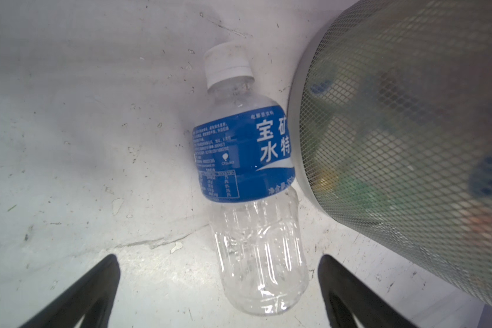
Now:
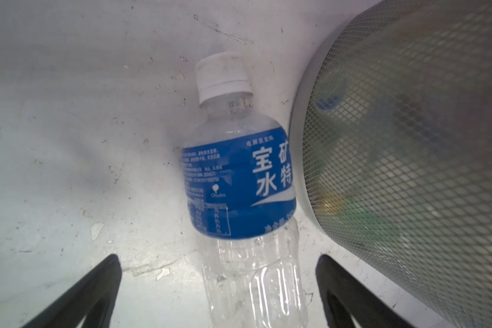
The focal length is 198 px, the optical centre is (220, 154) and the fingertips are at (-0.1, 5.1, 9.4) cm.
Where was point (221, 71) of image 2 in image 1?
[226, 58]
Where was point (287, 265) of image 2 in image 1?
[288, 225]
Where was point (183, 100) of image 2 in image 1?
[191, 88]
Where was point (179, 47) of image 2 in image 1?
[188, 41]
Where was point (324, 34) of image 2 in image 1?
[315, 28]
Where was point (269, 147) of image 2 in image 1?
[270, 120]
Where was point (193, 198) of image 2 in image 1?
[205, 169]
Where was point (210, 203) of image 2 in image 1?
[221, 171]
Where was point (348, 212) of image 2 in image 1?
[343, 184]
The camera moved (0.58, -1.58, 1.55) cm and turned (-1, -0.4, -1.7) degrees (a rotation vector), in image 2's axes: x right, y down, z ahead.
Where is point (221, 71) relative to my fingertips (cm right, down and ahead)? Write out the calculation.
Same point in image 1: (226, 58)
Lens distortion: small, but non-square pixels can throw off triangulation
Depth ≈ 10.4 cm
Right of the camera ≈ 0.1 cm
Down from the camera ≈ -4.1 cm
Offset = (right, down, depth) - fingertips = (0.1, -4.1, 10.4) - (-0.1, 5.1, 9.4) = (0.2, -9.2, 1.0) cm
Between the fingers? no
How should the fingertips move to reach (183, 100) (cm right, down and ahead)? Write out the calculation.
Same point in image 1: (191, 88)
Lens distortion: small, but non-square pixels can throw off triangulation
Depth ≈ 13.4 cm
Right of the camera ≈ -2.5 cm
Down from the camera ≈ -3.4 cm
Offset = (right, down, depth) - fingertips = (-2.5, -3.4, 13.4) - (-0.1, 5.1, 9.4) = (-2.4, -8.5, 4.0) cm
Between the fingers? no
